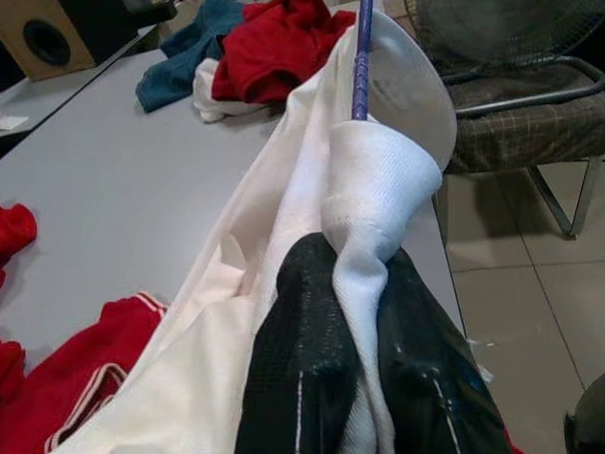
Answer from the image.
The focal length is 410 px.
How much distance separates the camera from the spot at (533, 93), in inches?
37.6

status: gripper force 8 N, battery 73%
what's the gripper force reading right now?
8 N

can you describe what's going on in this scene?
a black gripper is holding a bunched-up piece of white fabric over a light grey table, with a purplish-blue rod behind it. red, white and teal clothes are scattered around the table. off to the right there's a metal-framed chair on a tiled floor, with a fan by it.

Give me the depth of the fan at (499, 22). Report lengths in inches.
36.6

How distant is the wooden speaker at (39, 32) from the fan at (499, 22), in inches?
44.9

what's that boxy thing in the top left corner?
it looks like a wooden speaker with a round black driver on the front.

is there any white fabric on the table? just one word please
yes

